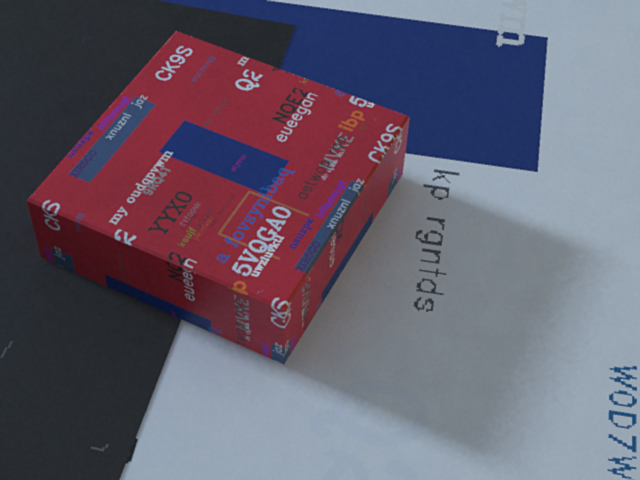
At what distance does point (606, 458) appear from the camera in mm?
319

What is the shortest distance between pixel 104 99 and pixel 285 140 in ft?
0.264

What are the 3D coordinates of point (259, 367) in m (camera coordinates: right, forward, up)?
(-0.017, 0.335, -0.036)

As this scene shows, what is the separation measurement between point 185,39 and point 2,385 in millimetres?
124

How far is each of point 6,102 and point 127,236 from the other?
9.8 centimetres

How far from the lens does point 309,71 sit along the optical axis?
411 millimetres

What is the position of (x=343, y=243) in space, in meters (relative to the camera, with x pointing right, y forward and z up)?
(0.007, 0.344, -0.001)

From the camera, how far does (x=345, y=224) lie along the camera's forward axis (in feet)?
1.109

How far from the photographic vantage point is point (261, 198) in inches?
13.27

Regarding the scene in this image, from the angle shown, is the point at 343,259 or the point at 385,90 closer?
the point at 343,259

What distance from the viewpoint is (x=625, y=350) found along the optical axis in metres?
0.341

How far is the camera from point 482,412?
327mm

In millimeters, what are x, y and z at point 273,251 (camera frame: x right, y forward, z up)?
(-13, 325, -3)

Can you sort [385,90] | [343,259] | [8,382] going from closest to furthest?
1. [8,382]
2. [343,259]
3. [385,90]

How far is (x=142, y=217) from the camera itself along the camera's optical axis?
0.332 m

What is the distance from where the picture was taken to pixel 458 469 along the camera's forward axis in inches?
12.44

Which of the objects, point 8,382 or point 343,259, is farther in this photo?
point 343,259

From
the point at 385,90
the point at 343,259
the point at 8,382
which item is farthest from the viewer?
the point at 385,90

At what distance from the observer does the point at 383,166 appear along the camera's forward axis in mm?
354

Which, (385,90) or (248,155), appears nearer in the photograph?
(248,155)

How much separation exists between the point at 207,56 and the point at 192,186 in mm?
55

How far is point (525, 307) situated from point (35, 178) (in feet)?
0.518

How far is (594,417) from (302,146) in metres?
0.113
